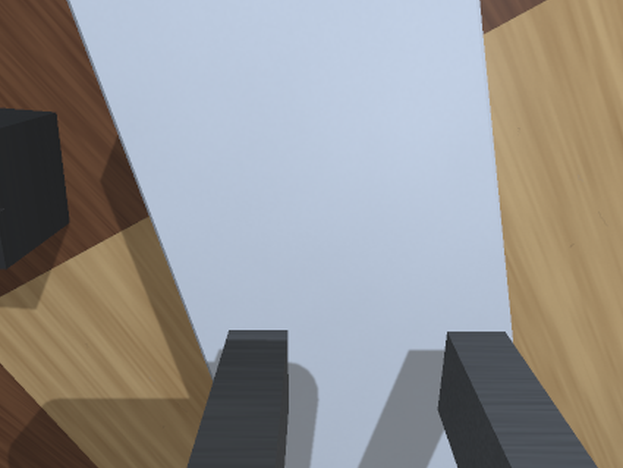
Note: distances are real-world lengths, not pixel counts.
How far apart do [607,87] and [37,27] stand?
0.160 m

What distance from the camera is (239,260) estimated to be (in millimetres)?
98

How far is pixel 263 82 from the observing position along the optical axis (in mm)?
86

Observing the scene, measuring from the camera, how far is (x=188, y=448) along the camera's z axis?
0.630 ft

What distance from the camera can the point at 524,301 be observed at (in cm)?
16.6

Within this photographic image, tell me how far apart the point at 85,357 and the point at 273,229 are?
4.67 inches

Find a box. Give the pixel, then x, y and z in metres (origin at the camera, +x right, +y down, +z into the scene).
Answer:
(327, 204), at (0.003, -0.005, 0.094)

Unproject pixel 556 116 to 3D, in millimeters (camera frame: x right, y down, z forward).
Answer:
(71, -34, 143)

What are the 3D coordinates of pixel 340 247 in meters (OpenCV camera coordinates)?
(0.006, 0.003, 0.097)

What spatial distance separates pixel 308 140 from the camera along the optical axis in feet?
0.292

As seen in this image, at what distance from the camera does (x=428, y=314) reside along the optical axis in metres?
0.102

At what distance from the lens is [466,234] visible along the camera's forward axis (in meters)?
0.095

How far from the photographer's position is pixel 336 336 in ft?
0.342
